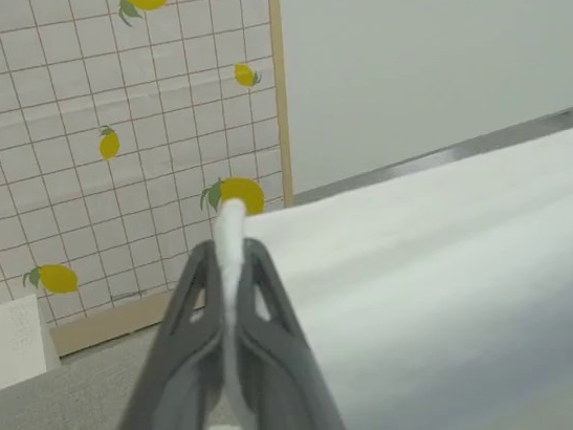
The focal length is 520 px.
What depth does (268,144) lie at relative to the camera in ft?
2.897

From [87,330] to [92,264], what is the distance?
0.429 ft

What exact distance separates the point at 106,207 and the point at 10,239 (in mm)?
151

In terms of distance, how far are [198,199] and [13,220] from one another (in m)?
0.296

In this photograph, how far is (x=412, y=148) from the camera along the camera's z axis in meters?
1.284

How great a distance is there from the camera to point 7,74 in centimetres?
63.6

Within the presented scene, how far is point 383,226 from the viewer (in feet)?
0.567

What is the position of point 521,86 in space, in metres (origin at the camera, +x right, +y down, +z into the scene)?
(0.590, -0.327, 1.391)

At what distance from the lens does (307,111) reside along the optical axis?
1.084 m

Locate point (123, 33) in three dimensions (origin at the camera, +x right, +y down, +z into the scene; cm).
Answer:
(-22.8, -25.6, 69.2)

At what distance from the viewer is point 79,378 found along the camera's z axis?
32.7 cm

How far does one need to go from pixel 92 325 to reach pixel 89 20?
498 millimetres

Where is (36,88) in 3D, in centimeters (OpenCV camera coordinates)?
(-34.1, -17.4, 66.0)

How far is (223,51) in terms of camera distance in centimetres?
77.8

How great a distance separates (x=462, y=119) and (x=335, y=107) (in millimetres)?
386

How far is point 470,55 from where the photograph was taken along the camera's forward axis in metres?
1.258

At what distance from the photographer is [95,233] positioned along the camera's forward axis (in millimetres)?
785

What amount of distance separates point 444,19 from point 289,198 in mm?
570
